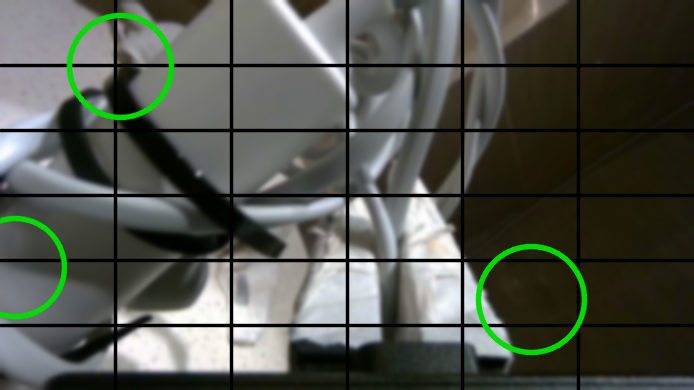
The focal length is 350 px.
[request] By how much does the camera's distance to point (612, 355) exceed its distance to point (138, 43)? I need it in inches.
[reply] 21.4in.
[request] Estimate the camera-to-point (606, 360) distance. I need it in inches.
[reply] 36.5in.
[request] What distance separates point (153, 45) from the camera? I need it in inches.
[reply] 15.4in.
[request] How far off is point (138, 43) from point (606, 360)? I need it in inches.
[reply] 48.6in.
